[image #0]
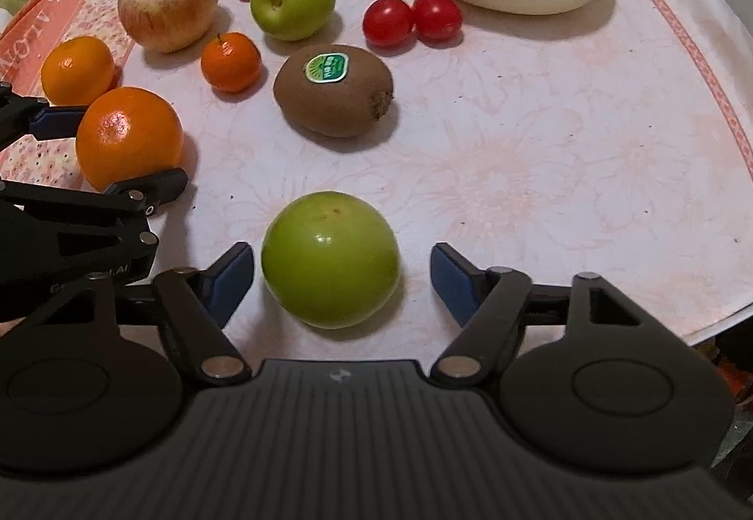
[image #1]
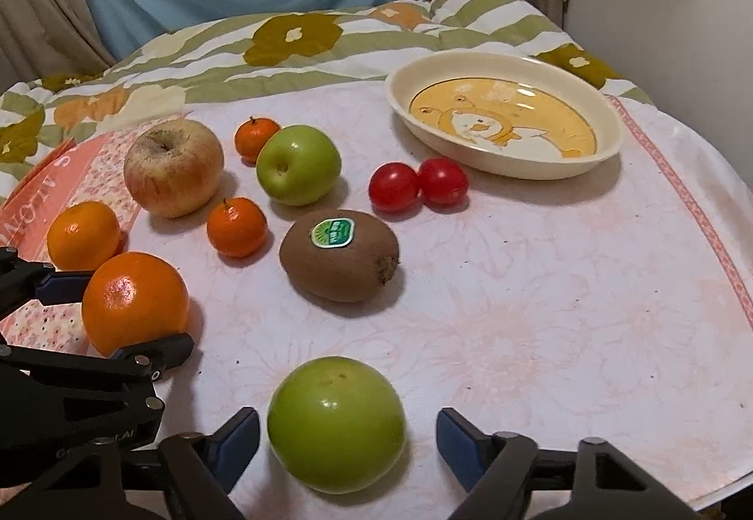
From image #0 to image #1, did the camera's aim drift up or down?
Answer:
up
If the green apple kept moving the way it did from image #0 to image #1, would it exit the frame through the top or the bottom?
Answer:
the bottom
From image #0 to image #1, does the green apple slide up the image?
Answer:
no
